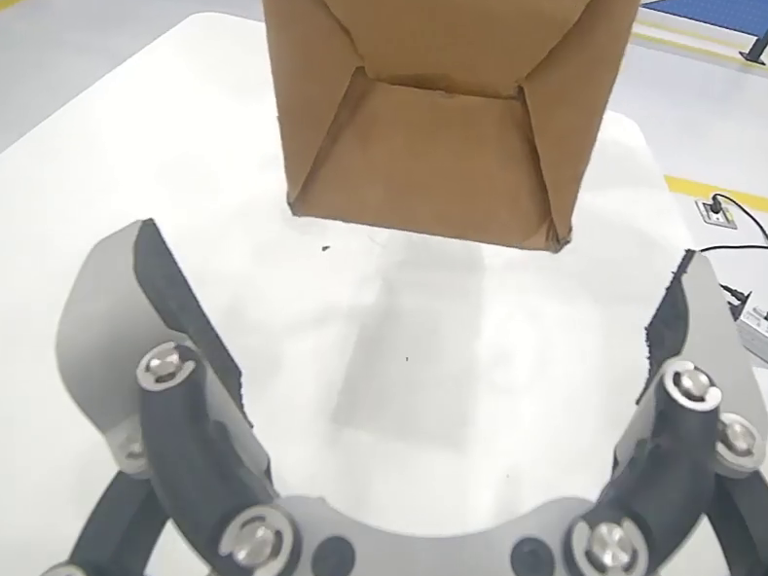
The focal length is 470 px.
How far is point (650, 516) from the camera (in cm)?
6.0
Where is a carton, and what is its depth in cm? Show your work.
Position in the image: (447, 50)
Endpoints: (266, 38), (620, 66)
Apparent size = √((620 - 266)² + (66 - 38)²) = 355 px
Actual size ≈ 7.9 cm
Depth = focal length × actual size / apparent size = 470 × 7.9 / 355 = 10.5 cm
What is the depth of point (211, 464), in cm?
6.4
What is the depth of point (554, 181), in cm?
11.9
